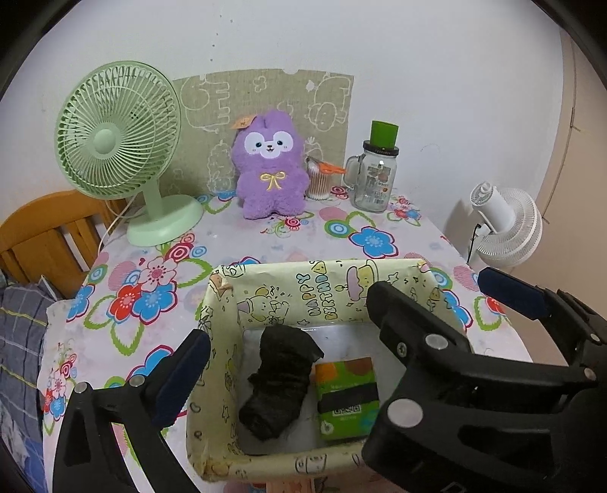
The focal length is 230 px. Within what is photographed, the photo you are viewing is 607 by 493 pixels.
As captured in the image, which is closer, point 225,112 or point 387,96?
point 225,112

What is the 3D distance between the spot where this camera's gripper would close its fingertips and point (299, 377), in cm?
7.5

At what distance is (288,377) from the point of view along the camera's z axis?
6.79 inches

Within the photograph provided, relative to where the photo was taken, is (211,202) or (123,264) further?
(211,202)

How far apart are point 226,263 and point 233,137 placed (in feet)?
0.96

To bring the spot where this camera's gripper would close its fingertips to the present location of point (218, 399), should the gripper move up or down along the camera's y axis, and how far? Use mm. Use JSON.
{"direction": "down", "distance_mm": 55}

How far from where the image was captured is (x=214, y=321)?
0.520ft

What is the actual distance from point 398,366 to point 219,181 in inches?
19.87

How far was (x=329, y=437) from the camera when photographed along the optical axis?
146mm

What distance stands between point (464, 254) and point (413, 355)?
0.80m

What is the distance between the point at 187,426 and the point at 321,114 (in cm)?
54.8

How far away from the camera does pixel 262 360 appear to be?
18.7 cm

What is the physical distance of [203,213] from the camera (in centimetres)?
43.4

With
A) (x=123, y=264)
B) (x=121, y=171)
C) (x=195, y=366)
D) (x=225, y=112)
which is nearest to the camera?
(x=195, y=366)

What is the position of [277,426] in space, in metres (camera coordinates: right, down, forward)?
(-0.020, 0.116, 0.138)

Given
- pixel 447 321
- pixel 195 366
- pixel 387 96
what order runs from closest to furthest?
pixel 195 366 → pixel 447 321 → pixel 387 96

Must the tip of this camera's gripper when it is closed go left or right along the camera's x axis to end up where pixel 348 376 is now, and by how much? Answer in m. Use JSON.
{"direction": "right", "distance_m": 0.037}

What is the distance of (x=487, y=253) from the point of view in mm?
568

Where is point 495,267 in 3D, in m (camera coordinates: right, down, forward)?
(0.609, 0.008, 0.567)

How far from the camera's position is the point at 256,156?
0.38 metres

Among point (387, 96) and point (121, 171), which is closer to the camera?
point (121, 171)

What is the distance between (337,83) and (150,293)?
530 mm

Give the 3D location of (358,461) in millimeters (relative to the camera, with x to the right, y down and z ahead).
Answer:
(27, 99, 84)

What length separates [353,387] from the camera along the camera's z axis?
175 millimetres

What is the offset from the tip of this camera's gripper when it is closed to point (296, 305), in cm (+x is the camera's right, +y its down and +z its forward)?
(-0.8, 0.3, 8.3)

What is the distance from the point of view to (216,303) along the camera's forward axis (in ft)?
0.55

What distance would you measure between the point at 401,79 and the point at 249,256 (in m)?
0.53
